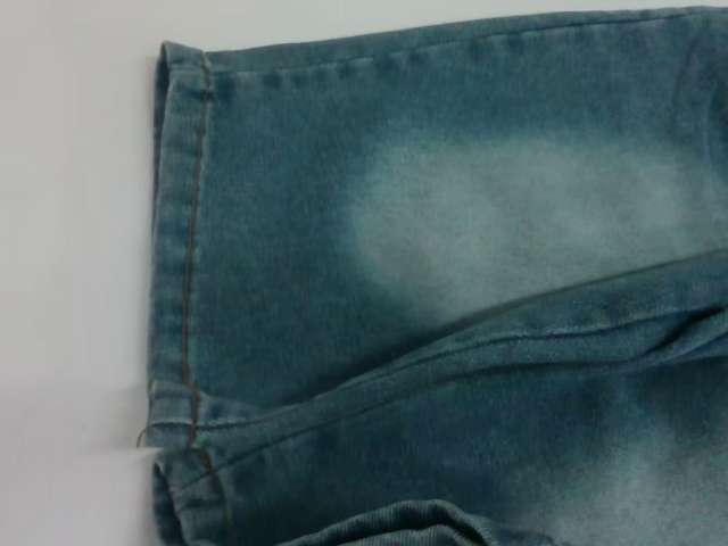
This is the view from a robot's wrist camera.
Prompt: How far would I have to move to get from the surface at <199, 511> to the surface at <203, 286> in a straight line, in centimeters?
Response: 8.1 centimeters

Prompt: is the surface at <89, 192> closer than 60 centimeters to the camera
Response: Yes

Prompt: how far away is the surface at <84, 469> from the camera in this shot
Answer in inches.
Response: About 9.1 inches from the camera.

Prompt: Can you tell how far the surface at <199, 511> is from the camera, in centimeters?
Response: The depth is 22.9 centimeters.

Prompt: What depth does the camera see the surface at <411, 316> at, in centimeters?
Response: It's about 26.5 centimeters away.

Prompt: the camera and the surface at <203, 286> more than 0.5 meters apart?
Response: No

